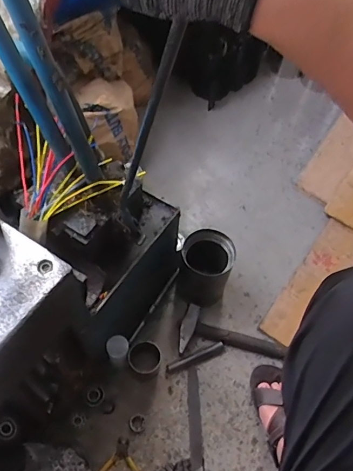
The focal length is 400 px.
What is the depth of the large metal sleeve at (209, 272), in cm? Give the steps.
Endpoints: (206, 228), (206, 307)
Real span: about 18.5 cm
Apparent span = 307 - 228 = 79 px
Depth = focal length * real span / apparent span = 400 * 18.5 / 79 = 93.7 cm
